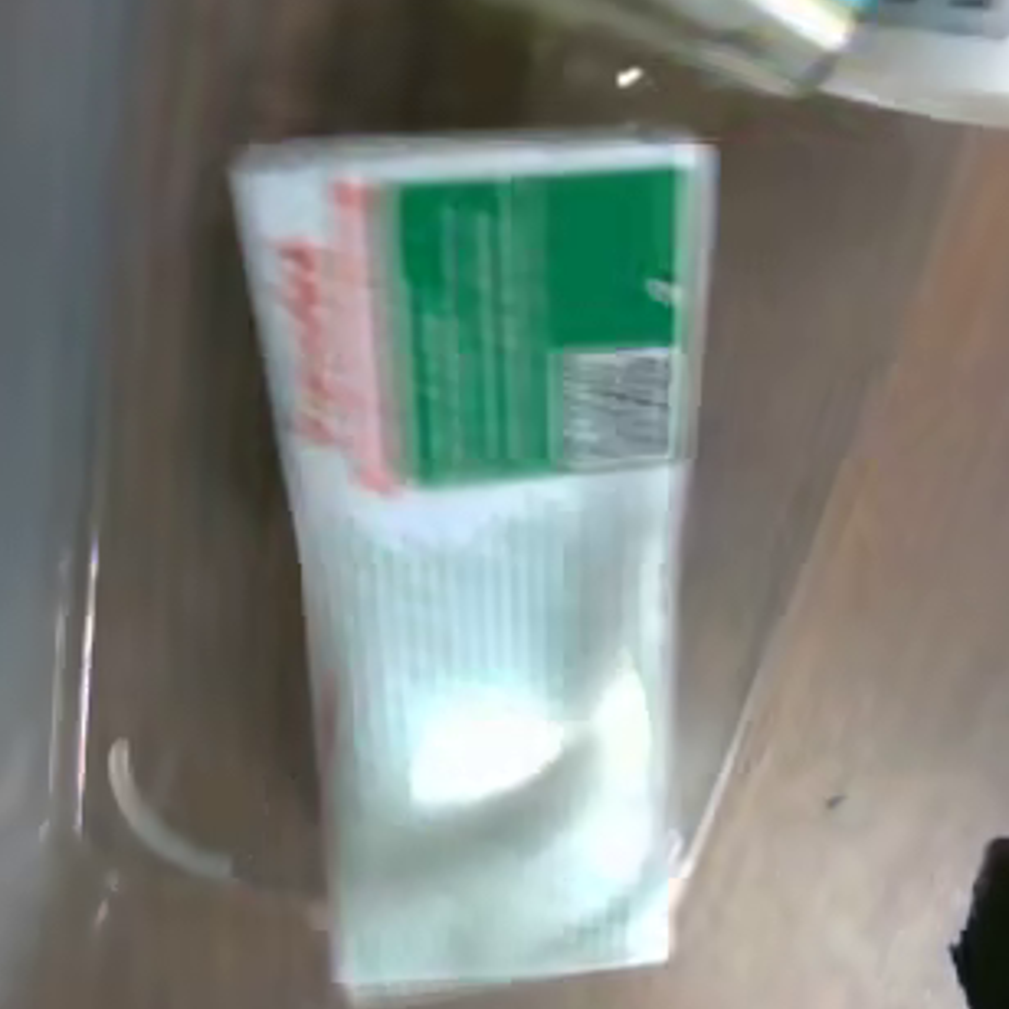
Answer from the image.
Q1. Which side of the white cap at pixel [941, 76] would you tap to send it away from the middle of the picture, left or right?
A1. left

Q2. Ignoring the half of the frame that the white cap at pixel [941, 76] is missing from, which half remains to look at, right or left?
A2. right

